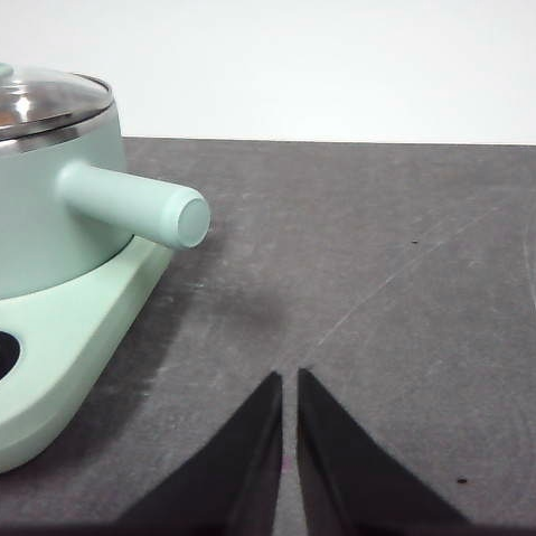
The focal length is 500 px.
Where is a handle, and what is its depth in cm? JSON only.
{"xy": [168, 213], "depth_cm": 24.0}
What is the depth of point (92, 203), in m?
0.267
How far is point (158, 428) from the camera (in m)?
0.279
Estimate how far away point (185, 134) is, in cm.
73.7
